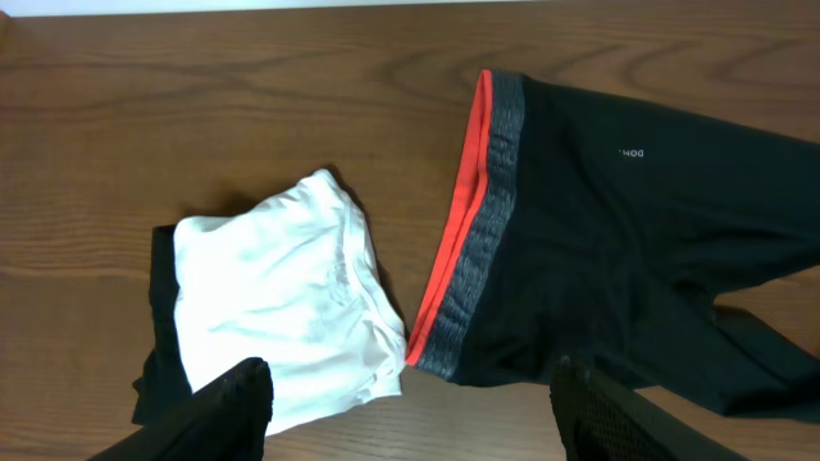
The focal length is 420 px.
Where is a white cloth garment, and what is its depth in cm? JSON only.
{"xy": [283, 302], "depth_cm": 39.1}
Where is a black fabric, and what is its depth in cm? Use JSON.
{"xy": [664, 218], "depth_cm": 45.0}
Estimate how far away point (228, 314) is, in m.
0.38
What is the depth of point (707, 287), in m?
0.43
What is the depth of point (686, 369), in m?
0.41
